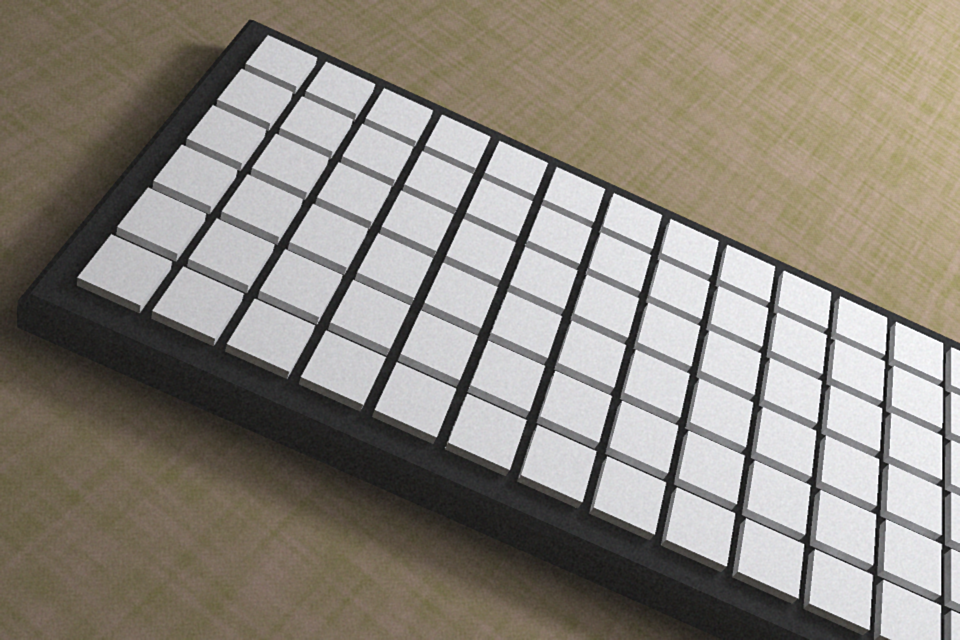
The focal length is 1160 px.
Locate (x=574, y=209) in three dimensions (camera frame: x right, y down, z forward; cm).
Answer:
(2.8, -3.2, 34.2)

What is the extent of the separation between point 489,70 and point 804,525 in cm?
19.0

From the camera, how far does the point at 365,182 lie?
0.321 m

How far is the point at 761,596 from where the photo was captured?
0.917 ft

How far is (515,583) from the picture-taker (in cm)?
27.7

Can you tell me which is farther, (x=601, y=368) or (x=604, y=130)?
(x=604, y=130)

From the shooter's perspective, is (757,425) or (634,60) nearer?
(757,425)

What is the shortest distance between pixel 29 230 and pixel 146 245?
0.114ft

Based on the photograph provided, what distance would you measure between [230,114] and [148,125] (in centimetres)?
2.8

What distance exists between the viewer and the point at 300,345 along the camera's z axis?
280 millimetres

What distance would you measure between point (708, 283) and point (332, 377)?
0.122 meters

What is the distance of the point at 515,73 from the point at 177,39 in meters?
0.114

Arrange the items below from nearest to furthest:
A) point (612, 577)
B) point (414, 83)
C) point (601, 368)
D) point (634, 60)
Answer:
point (612, 577) → point (601, 368) → point (414, 83) → point (634, 60)

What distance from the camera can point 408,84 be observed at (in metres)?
0.381

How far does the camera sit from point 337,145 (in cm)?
32.9

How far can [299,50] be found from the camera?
0.348 meters

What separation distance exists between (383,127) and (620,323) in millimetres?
90

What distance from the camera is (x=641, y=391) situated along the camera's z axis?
30.5 centimetres

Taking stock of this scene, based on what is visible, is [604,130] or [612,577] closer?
[612,577]

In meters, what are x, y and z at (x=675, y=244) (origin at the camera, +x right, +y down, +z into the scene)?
(0.058, -0.022, 0.346)

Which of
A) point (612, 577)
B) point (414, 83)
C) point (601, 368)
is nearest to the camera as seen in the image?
point (612, 577)

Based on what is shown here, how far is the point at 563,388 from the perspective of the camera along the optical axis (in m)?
0.297

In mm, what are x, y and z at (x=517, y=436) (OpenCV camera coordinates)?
(9, 28, 283)
